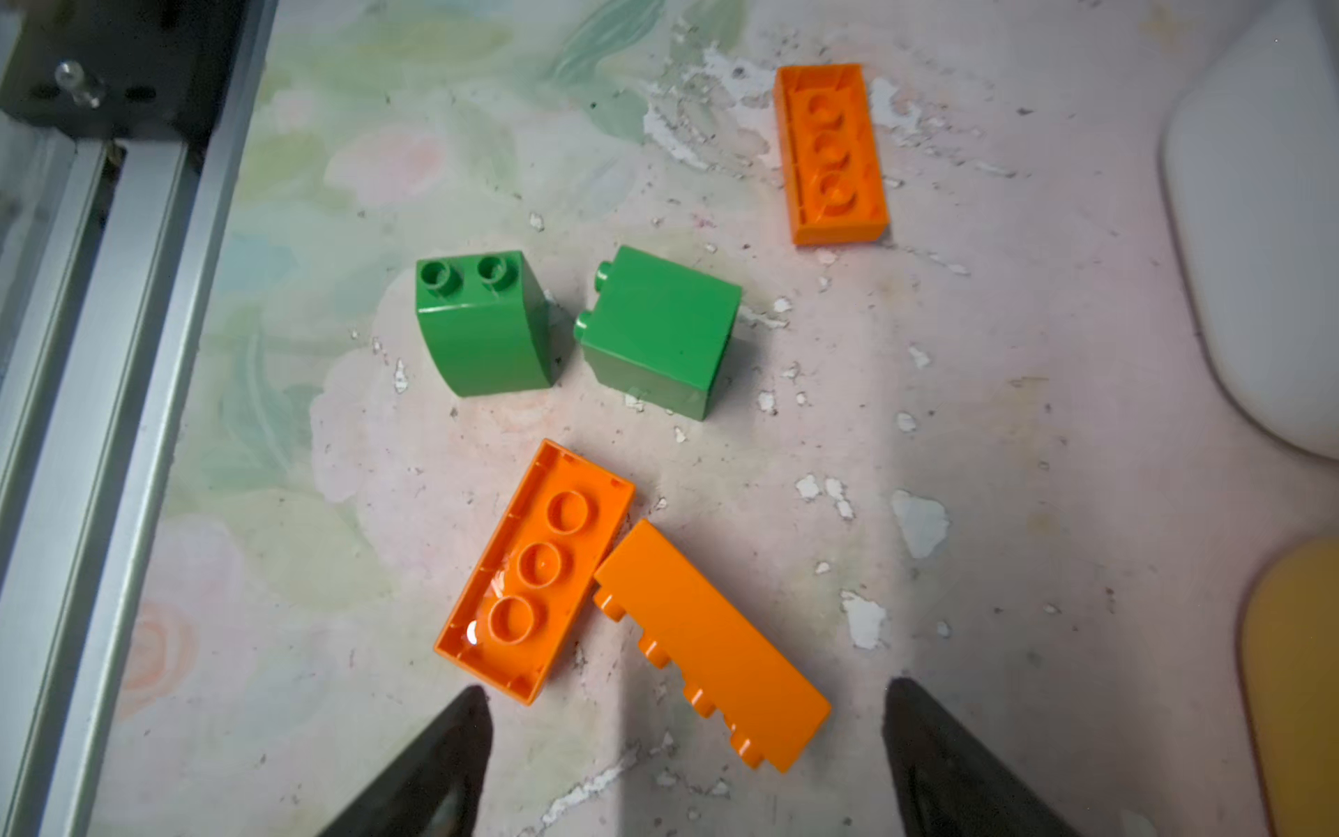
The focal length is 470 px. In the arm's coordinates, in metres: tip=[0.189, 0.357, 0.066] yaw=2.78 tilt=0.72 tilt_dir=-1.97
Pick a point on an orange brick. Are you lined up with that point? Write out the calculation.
Orange brick: at (741, 678)
Going straight down, the gripper lands at: (673, 681)
Error right in the picture ≈ 0.017 m
Error up in the picture ≈ 0.001 m
Picture right, in the arm's axes = (cos(yaw), sin(yaw)) = (cos(2.78), sin(2.78)) = (-0.935, 0.354)
Picture up, in the arm's axes = (-sin(yaw), cos(yaw)) = (-0.354, -0.935)
Move = error right × picture right + error up × picture up = 0.017 × (-0.935, 0.354) + 0.001 × (-0.354, -0.935) = (-0.016, 0.005) m
New position = tip + move = (0.189, 0.357) + (-0.016, 0.005) = (0.173, 0.362) m
Length of the move = √((-0.016)² + 0.005²) = 0.017 m
Lined up (within 0.02 m)? 0.017 < 0.02, so yes
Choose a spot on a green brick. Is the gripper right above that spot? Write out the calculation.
Green brick: at (653, 335)
Going straight down, the gripper lands at: (673, 681)
Error right in the picture ≈ -0.005 m
Error up in the picture ≈ 0.085 m
Picture right, in the arm's axes = (cos(yaw), sin(yaw)) = (cos(2.78), sin(2.78)) = (-0.935, 0.354)
Picture up, in the arm's axes = (-sin(yaw), cos(yaw)) = (-0.354, -0.935)
Move = error right × picture right + error up × picture up = -0.005 × (-0.935, 0.354) + 0.085 × (-0.354, -0.935) = (-0.025, -0.081) m
New position = tip + move = (0.189, 0.357) + (-0.025, -0.081) = (0.164, 0.276) m
Length of the move = √((-0.025)² + (-0.081)²) = 0.085 m
Lined up (within 0.02 m)? 0.085 ≥ 0.02, so no
